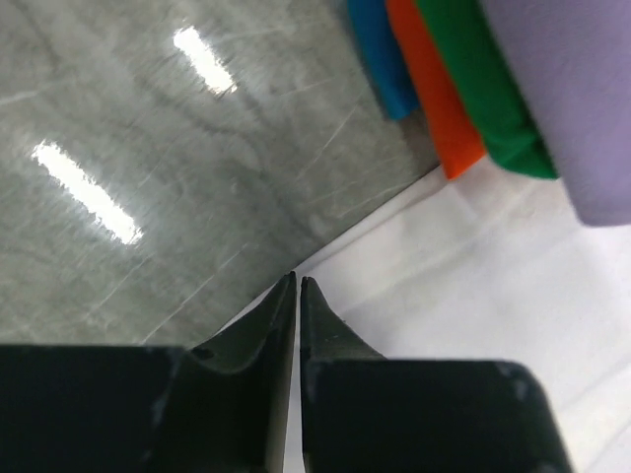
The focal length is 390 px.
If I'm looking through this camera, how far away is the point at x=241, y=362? approx. 7.0 cm
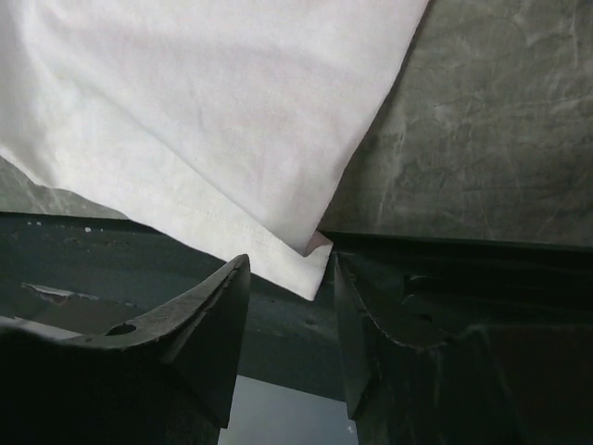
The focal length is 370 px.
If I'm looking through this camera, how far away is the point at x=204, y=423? approx. 8.7 cm
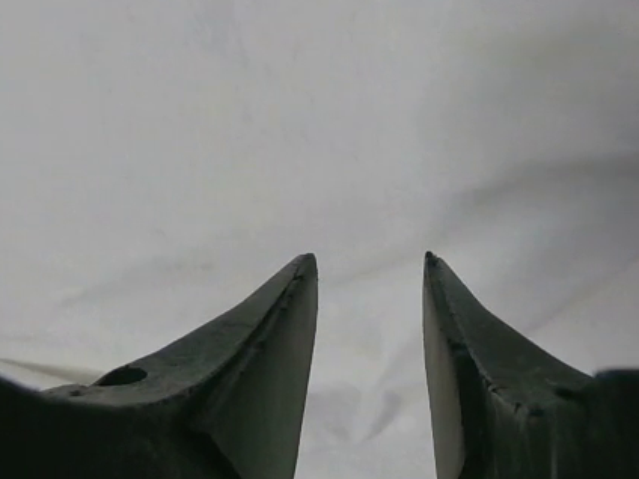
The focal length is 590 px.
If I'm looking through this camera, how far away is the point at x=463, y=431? approx. 7.2 cm
